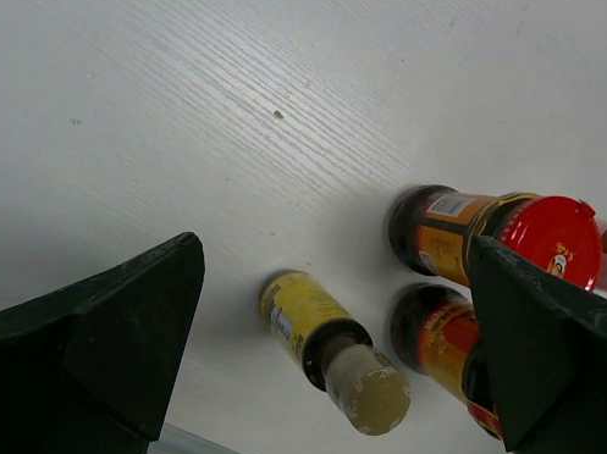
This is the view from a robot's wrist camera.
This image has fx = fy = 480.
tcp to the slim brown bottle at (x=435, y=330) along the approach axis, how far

Approximately 4.6 centimetres.

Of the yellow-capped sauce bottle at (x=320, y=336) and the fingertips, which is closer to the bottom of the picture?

The yellow-capped sauce bottle at (x=320, y=336).

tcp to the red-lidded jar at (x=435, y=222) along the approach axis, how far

Approximately 9.2 centimetres.

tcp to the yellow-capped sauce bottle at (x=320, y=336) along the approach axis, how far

Approximately 0.9 centimetres.

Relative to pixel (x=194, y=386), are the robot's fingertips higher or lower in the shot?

Higher.

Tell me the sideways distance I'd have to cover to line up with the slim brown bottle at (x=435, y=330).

Right 6.0 centimetres.

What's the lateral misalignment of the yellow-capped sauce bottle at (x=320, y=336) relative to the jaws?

Left 0.9 centimetres.

